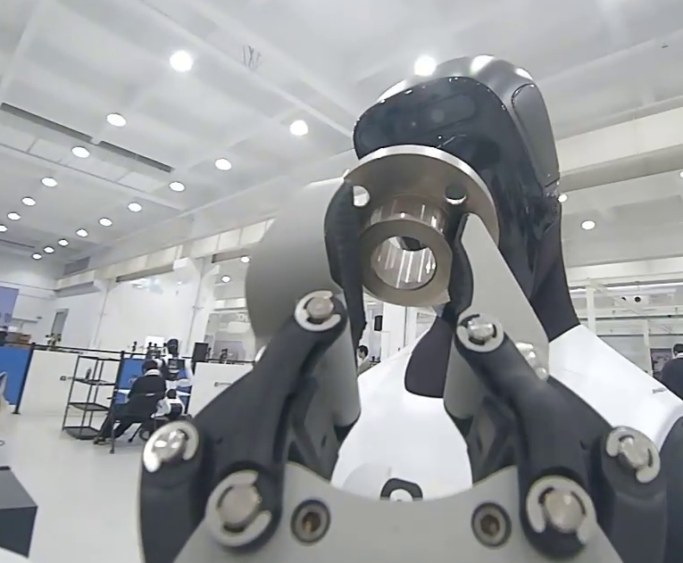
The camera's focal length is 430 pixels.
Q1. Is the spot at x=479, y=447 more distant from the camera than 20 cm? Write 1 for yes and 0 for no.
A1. 0

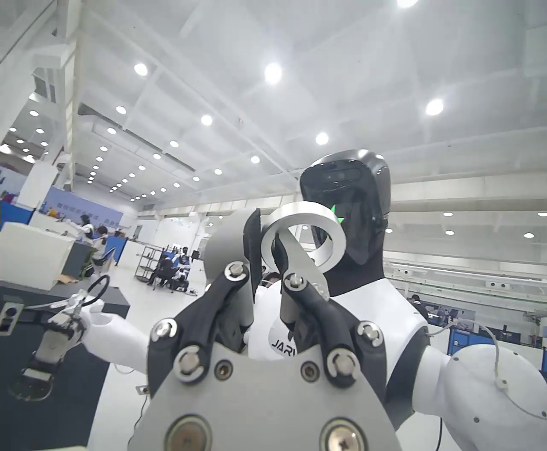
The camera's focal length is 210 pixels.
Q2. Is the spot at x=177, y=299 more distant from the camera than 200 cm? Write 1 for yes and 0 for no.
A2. 1

